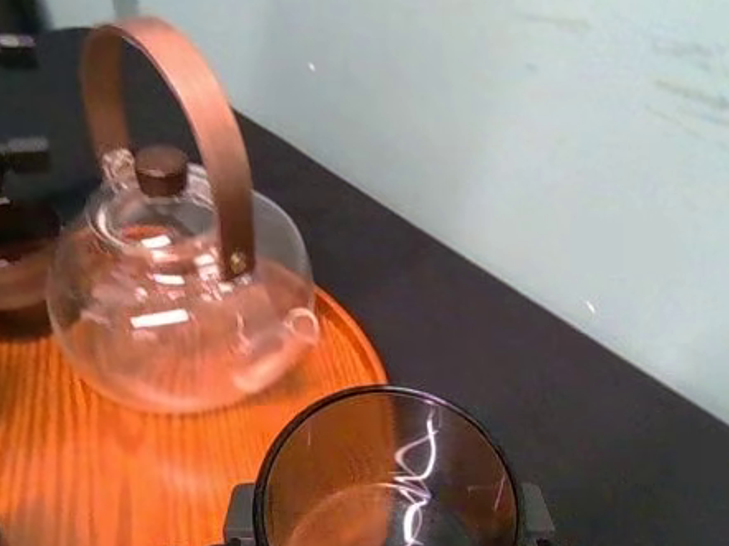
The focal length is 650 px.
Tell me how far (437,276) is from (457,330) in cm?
5.6

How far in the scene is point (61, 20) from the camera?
945 mm

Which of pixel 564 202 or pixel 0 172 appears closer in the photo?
pixel 0 172

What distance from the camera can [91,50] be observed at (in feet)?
1.012

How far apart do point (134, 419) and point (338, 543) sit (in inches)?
7.38

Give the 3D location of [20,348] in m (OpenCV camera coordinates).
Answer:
(-0.201, 0.045, 0.376)

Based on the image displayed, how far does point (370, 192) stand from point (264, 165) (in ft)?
0.323

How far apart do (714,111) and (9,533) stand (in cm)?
38.7

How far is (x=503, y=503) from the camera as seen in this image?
0.564ft

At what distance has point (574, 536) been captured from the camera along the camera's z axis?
11.82 inches

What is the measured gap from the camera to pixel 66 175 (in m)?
0.542

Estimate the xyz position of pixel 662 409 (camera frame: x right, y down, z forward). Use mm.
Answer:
(170, 78, 366)

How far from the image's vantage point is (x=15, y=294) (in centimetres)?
35.5

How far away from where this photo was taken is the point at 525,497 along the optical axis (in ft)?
0.554

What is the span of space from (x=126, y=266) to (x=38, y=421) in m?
0.102

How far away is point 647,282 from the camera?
378 mm

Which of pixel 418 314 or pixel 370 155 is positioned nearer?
pixel 418 314

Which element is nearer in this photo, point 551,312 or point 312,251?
point 551,312

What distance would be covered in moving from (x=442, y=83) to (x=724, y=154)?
7.41 inches

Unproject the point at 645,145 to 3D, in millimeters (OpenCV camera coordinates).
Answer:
(151, -68, 352)

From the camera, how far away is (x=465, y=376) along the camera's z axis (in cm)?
38.1

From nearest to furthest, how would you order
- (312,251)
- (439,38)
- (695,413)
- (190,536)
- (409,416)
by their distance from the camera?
(409,416) → (190,536) → (695,413) → (439,38) → (312,251)

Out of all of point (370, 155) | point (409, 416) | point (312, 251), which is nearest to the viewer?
point (409, 416)
